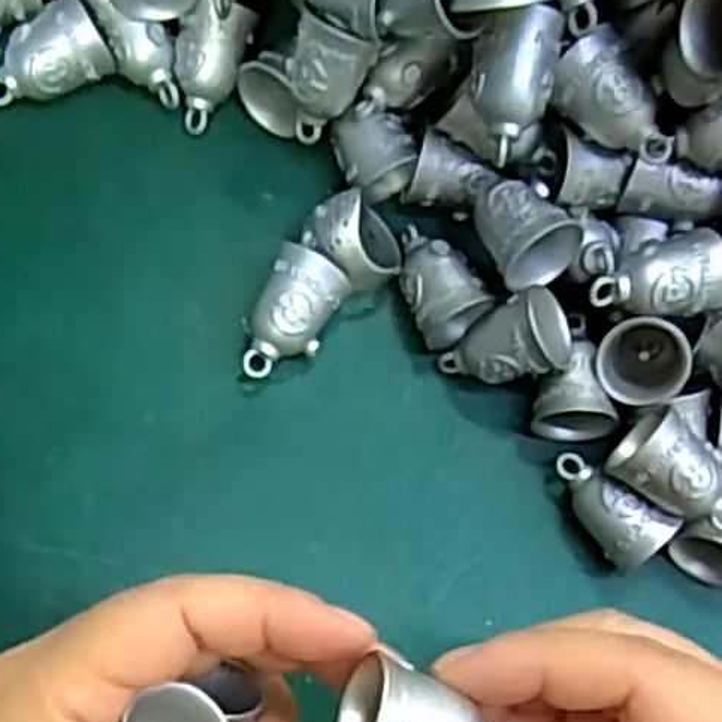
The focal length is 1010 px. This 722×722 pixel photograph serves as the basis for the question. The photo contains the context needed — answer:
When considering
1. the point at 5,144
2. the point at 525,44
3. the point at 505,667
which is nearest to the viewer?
the point at 505,667

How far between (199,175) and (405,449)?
10.6 cm

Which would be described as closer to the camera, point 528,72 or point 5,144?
point 528,72

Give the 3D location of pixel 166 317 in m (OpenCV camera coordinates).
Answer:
(-0.058, -0.012, 0.305)

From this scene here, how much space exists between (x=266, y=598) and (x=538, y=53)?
162mm

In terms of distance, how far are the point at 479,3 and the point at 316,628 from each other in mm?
155

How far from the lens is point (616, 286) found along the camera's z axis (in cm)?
29.5

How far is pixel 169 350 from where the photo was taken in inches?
11.87

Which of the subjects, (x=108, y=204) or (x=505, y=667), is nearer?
(x=505, y=667)

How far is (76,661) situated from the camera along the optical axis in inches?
7.66

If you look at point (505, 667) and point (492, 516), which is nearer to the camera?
point (505, 667)

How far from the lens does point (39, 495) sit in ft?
0.929

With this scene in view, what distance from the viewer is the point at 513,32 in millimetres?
278

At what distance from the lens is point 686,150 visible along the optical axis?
0.295 meters

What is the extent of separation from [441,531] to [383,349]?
0.059 m

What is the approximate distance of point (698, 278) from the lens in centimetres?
29.4

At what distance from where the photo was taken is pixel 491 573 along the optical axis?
29.7cm

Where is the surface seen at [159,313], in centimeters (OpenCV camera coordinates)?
(-6.1, -1.4, 30.5)

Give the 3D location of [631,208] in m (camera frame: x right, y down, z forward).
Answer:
(0.078, -0.043, 0.309)

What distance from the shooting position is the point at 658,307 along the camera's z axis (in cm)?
29.5

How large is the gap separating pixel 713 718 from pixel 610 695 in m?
0.020

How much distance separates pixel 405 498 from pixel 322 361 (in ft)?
0.160

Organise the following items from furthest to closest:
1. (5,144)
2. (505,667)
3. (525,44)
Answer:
(5,144) → (525,44) → (505,667)
